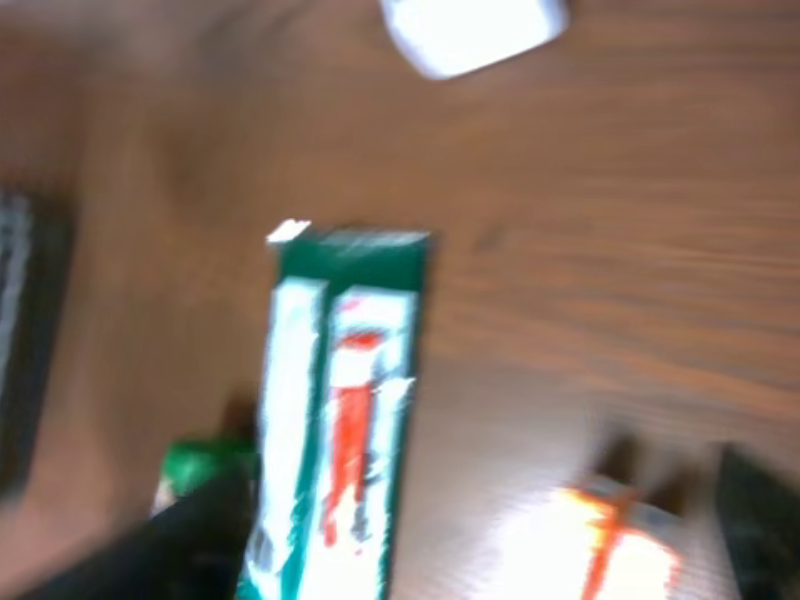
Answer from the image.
Approach-axis distance from fingertips to the green packet at (340,347), please. [cm] Roughly is fine.
roughly 28 cm
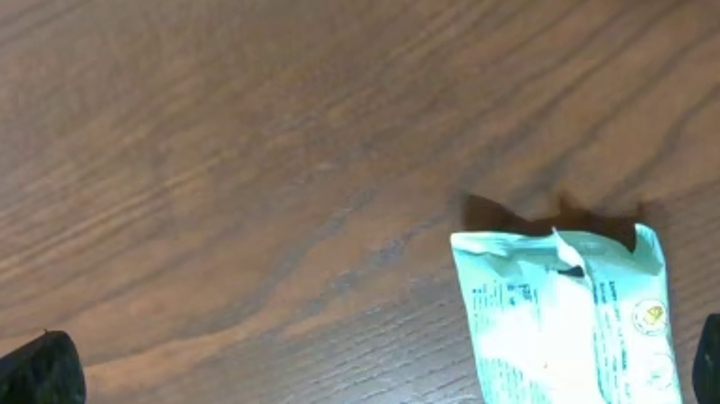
Approach-axis distance from fingertips to the pale green packet at (564,297), please. [cm] Roughly is fine.
roughly 11 cm
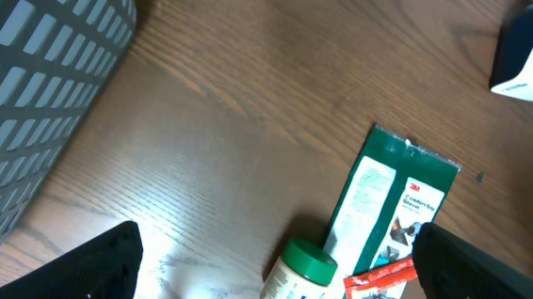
Approach-axis distance from fingertips to the grey slotted basket at (54,11), please. [cm] Roughly is fine.
roughly 13 cm
